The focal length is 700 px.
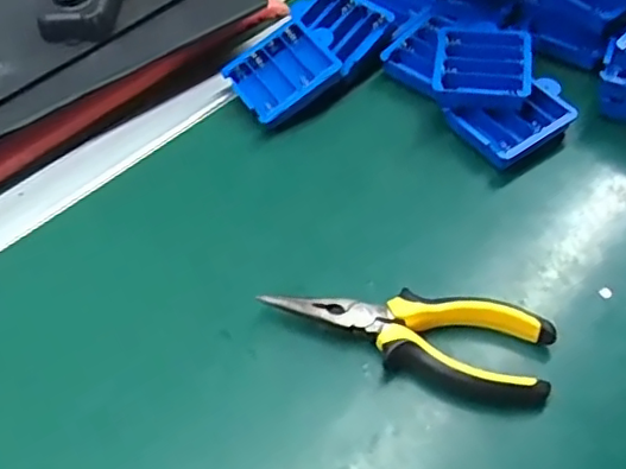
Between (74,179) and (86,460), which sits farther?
(74,179)

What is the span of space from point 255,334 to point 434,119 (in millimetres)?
199

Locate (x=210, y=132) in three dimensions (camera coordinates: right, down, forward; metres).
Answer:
(-0.072, -0.073, 0.500)

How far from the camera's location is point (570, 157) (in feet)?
1.523

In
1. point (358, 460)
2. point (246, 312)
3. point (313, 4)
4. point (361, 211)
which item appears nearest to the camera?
point (358, 460)

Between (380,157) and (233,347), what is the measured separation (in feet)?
0.573

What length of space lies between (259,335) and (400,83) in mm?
217

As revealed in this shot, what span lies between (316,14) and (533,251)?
9.56 inches

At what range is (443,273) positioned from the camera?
41.9 cm

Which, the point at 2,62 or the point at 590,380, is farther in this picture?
the point at 2,62

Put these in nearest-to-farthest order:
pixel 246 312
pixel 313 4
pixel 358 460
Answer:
pixel 358 460
pixel 246 312
pixel 313 4

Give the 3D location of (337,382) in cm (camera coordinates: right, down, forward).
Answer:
(1.4, 7.9, 37.5)

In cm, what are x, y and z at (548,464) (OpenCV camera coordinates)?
(11.6, 11.3, 34.1)

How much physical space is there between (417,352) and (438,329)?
0.100 feet

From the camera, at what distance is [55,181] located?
0.472 metres

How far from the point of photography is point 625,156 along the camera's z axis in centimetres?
46.7

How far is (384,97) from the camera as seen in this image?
0.507 m

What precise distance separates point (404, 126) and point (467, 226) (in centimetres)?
9.5

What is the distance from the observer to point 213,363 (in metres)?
0.394

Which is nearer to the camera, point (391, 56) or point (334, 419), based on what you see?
point (334, 419)

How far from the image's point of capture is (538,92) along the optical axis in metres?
0.467

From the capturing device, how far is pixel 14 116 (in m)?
0.454

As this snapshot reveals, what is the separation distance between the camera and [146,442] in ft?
1.222
